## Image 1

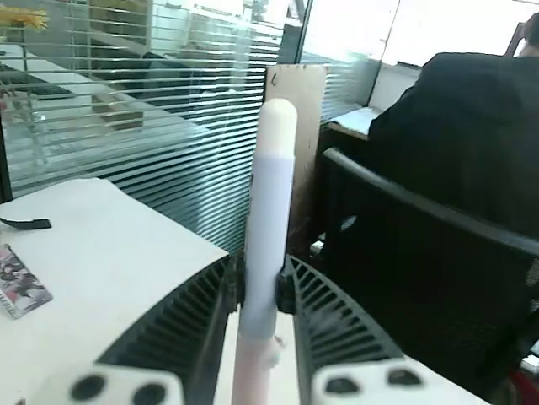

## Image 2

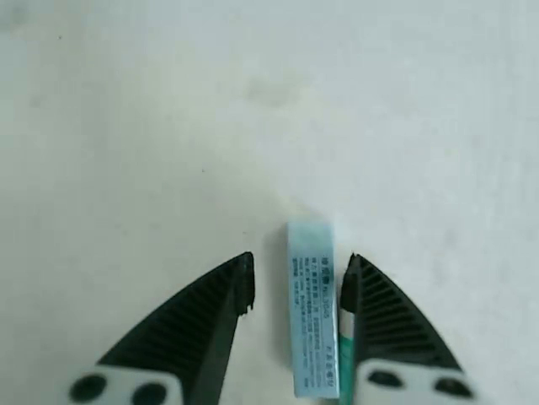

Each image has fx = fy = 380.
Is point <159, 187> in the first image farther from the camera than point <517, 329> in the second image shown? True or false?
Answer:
True.
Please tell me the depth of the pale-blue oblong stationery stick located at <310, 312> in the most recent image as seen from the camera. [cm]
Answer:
13.1 centimeters.
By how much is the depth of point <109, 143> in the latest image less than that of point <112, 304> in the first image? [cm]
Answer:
35.2 centimeters.
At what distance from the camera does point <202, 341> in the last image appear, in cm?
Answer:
9.2 centimeters.
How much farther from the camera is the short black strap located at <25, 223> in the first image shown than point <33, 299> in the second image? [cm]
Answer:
43.3 centimeters.
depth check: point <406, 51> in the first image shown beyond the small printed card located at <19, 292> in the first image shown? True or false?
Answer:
True.
